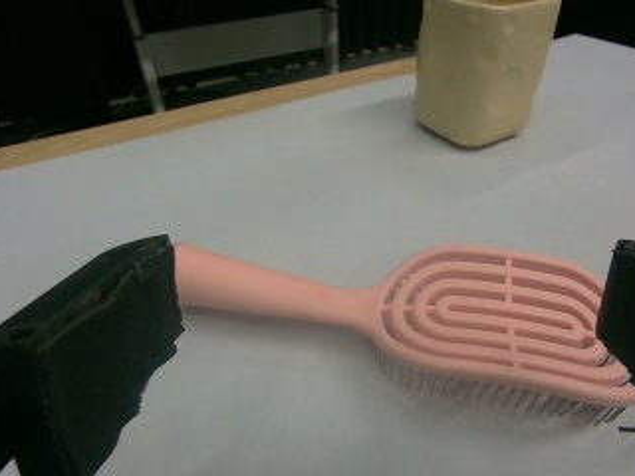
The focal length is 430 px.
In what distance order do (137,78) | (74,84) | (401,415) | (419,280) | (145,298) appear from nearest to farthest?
1. (145,298)
2. (401,415)
3. (419,280)
4. (74,84)
5. (137,78)

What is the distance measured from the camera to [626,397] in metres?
0.146

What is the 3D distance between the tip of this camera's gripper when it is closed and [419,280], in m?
0.098

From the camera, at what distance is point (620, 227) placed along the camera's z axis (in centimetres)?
27.0

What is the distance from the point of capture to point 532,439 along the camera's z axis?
6.72 inches

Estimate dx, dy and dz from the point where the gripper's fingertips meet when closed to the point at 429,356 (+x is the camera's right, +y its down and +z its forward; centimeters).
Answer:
(2.7, 3.9, 5.5)

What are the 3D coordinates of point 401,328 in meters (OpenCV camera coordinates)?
(0.036, 0.039, 0.183)

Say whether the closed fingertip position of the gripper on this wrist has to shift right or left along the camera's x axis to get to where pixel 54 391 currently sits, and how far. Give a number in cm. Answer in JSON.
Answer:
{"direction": "left", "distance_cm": 5.2}

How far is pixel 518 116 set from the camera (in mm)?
351

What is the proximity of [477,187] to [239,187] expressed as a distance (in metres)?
0.177

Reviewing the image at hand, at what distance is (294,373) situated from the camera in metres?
0.202

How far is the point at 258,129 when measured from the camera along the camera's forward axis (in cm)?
40.3

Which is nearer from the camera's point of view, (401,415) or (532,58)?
(401,415)

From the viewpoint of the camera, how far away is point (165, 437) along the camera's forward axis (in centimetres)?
18.2

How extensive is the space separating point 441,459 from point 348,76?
491 millimetres

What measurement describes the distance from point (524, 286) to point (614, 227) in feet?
0.426

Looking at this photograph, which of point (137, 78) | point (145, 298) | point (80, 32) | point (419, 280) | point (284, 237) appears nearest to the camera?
point (145, 298)

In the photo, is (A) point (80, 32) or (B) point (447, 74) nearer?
(B) point (447, 74)

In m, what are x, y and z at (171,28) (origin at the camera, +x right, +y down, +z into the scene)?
(-0.525, -0.759, 1.594)

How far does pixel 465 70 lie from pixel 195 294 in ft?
0.827

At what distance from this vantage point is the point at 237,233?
0.285 m

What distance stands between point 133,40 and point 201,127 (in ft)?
4.397

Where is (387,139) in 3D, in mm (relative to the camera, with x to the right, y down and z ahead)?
(63, -87, 377)

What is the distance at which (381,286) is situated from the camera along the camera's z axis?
0.205 meters

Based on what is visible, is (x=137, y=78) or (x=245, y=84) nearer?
(x=137, y=78)

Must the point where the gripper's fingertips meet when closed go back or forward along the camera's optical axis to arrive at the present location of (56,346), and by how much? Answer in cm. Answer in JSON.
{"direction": "back", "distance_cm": 5.4}

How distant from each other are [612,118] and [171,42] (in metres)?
1.547
